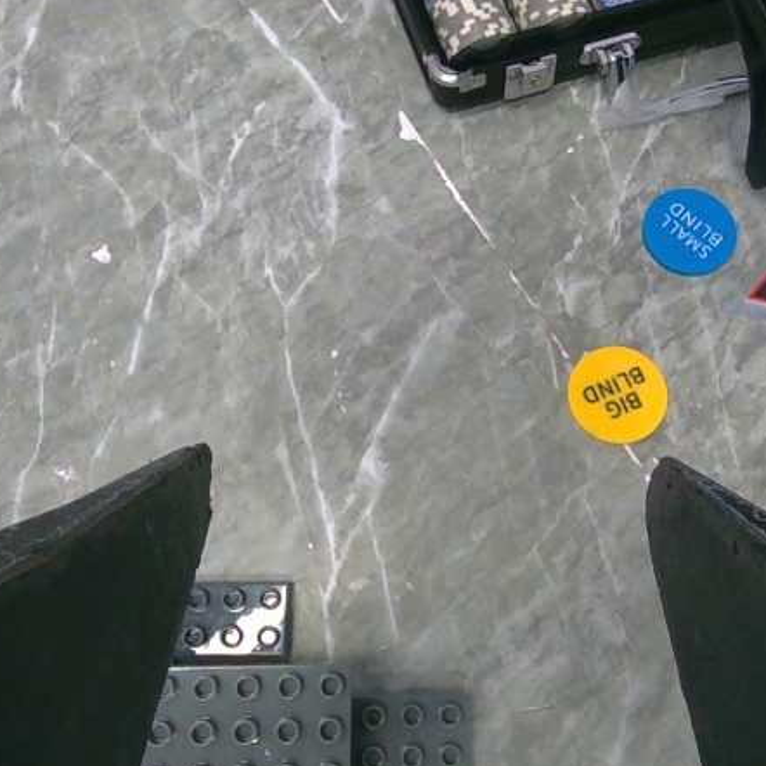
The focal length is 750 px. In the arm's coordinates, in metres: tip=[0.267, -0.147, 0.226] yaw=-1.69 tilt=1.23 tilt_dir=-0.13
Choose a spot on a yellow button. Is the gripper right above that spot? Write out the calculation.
Yellow button: at (614, 387)
Going straight down, the gripper lands at: (430, 567)
Offset right in the image ≈ 0.090 m
Offset up in the image ≈ 0.087 m
Image right, in the arm's axes = (cos(yaw), sin(yaw)) = (cos(-1.69), sin(-1.69)) = (-0.119, -0.993)
Image up, in the arm's axes = (-sin(yaw), cos(yaw)) = (0.993, -0.119)
Move = offset right × image right + offset up × image up = 0.090 × (-0.119, -0.993) + 0.087 × (0.993, -0.119) = (0.076, -0.100) m
New position = tip + move = (0.267, -0.147) + (0.076, -0.100) = (0.343, -0.247) m
Distance to move = √(0.076² + (-0.100)²) = 0.126 m
Lined up (within 0.02 m)? 0.126 ≥ 0.02, so no
